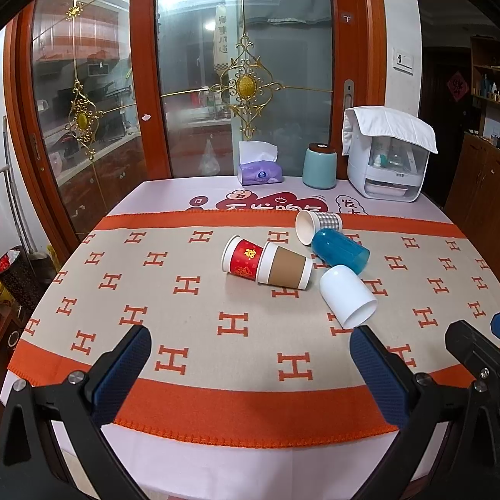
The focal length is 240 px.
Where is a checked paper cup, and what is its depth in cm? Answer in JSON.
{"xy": [318, 226], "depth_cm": 45.4}
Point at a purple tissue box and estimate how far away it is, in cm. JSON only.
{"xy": [259, 169], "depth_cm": 71.7}
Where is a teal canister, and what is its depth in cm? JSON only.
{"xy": [320, 166], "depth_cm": 66.5}
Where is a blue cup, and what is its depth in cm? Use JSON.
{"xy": [340, 251], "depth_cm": 40.1}
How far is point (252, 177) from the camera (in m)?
0.721
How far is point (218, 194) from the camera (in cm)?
69.8
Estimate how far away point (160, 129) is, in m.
0.708
